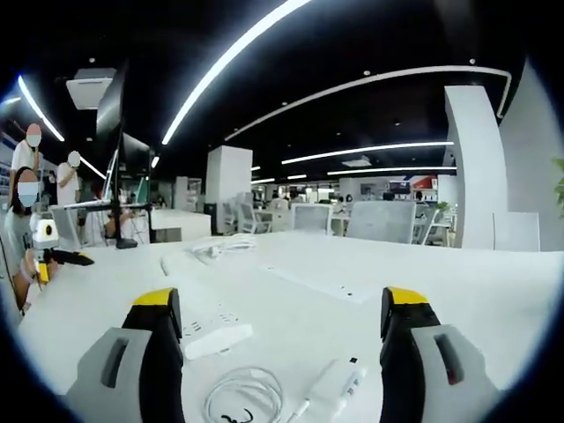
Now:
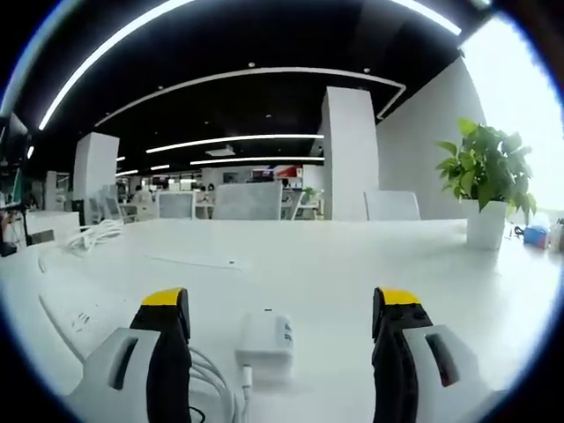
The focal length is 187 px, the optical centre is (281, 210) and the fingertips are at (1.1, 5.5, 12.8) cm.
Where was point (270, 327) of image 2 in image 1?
[343, 378]
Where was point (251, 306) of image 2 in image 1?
[347, 346]
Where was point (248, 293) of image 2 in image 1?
[352, 331]
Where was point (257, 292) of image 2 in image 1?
[362, 333]
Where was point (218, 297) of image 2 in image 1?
[323, 329]
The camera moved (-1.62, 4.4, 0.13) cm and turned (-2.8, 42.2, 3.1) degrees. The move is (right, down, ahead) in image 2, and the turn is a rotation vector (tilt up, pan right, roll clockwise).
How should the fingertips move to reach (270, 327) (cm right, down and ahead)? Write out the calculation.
Match in image 1: (343, 378)
Lens distortion: too large to triangulate
Depth by eye ≈ 10.7 cm
Right of the camera ≈ -0.7 cm
Down from the camera ≈ 7.9 cm
From the fingertips = (right, down, depth) - fingertips = (-0.7, 7.9, 10.7) - (1.1, 5.5, 12.8) = (-1.8, 2.4, -2.1) cm
Between the fingers? no
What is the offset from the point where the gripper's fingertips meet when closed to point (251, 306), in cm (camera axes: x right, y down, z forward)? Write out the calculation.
Match in image 1: (347, 346)
Lens distortion: too large to triangulate
Depth by eye ≈ 18.8 cm
Right of the camera ≈ -3.3 cm
Down from the camera ≈ 10.7 cm
From the fingertips = (right, down, depth) - fingertips = (-3.3, 10.7, 18.8) - (1.1, 5.5, 12.8) = (-4.4, 5.2, 6.0) cm
Between the fingers? no
